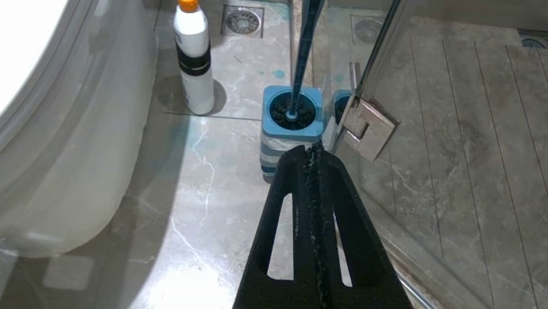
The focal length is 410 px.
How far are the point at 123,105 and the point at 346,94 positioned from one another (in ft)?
1.230

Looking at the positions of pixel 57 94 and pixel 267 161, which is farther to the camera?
pixel 267 161

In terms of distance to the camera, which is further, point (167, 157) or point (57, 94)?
point (167, 157)

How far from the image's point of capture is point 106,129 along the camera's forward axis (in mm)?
602

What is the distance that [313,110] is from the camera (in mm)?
619

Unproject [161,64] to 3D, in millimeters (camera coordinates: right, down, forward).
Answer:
(-230, -182, 831)

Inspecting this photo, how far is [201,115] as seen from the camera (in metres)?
0.786

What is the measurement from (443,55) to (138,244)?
0.530m

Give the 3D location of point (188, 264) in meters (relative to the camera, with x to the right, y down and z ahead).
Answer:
(-0.140, 0.178, 0.646)

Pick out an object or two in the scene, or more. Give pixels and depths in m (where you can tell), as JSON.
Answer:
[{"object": "glass shower door", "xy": [493, 142]}, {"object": "white bottle", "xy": [194, 53], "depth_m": 0.654}, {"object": "brush", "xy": [306, 34]}]

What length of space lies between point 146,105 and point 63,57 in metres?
0.424

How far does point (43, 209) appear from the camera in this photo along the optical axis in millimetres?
476

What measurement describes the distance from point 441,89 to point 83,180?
1.536 feet

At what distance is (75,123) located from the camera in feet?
1.433

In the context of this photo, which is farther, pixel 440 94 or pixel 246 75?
pixel 246 75

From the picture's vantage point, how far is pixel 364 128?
19.39 inches

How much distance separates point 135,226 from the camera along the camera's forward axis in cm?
67.2

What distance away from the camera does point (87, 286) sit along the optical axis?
0.622 m
